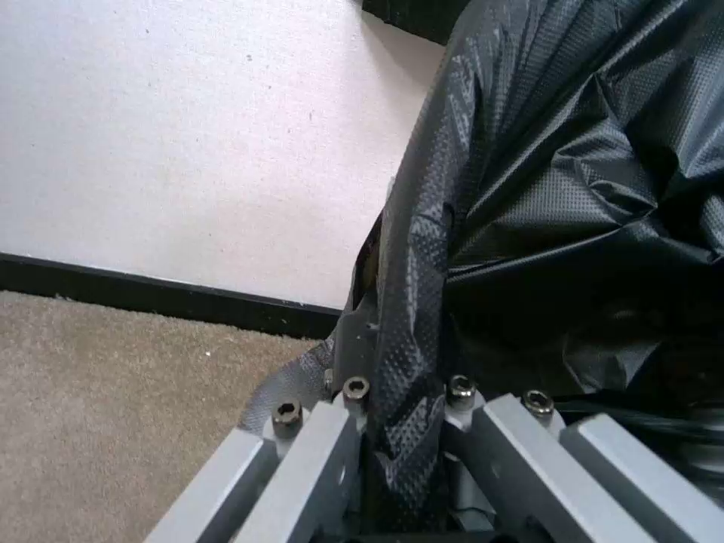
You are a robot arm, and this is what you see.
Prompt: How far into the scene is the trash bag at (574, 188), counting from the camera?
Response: Depth: 150 mm.

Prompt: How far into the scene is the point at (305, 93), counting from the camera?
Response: Depth: 447 mm.

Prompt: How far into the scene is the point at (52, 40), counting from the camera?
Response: Depth: 403 mm.

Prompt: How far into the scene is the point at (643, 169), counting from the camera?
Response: Depth: 153 mm.

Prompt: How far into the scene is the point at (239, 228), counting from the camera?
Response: Depth: 534 mm.

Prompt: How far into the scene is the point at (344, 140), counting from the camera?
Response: Depth: 479 mm.

